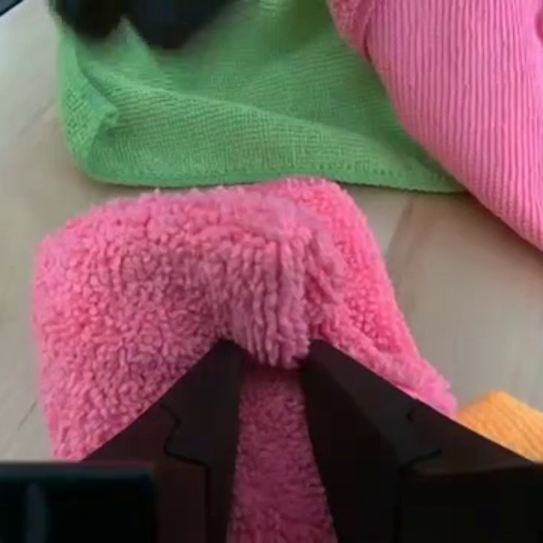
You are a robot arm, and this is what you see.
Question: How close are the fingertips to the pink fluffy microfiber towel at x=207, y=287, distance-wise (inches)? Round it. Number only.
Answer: 1

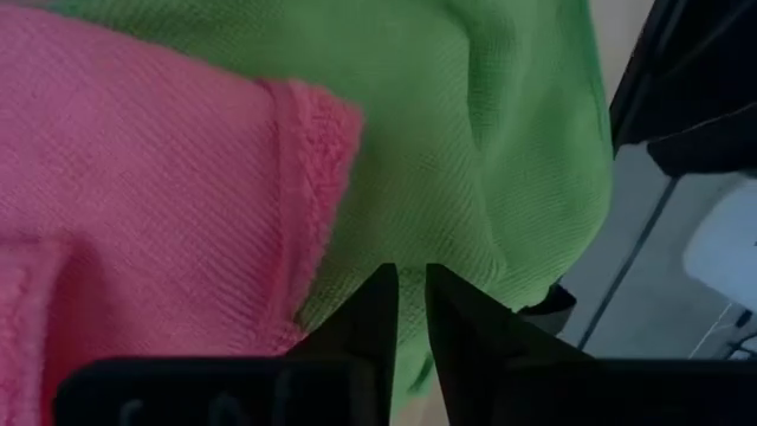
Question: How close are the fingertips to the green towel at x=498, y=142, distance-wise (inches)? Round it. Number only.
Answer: 3

